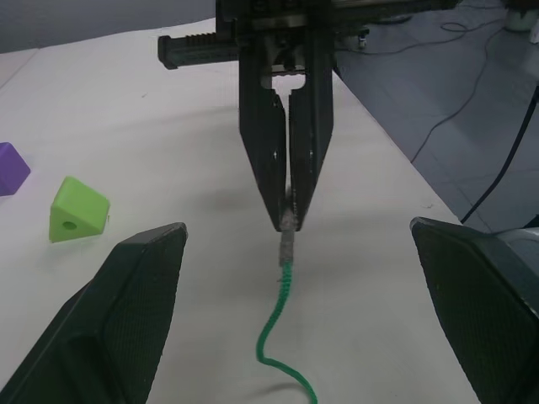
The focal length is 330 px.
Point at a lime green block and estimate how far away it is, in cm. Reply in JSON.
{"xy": [78, 209], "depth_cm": 19.7}
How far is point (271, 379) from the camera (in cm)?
13.3
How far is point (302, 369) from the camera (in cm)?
13.4
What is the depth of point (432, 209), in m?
0.192
